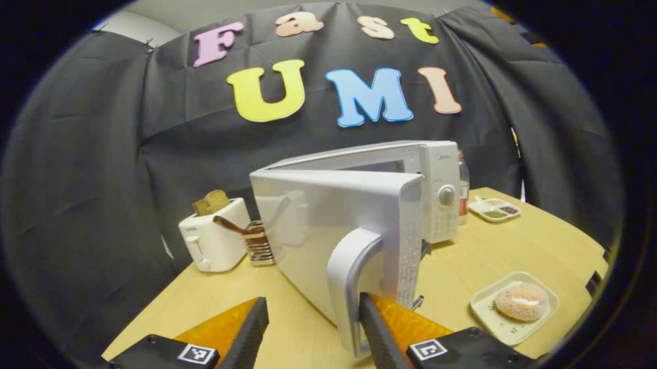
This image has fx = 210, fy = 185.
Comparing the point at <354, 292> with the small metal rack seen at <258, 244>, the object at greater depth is the small metal rack seen at <258, 244>.
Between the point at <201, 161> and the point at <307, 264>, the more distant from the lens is the point at <201, 161>.
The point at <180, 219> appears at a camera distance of 75.2 centimetres.
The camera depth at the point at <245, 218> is 62.4 centimetres.
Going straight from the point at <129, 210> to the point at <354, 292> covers 92.3 centimetres.
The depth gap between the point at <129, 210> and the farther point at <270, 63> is 25.1 centimetres.
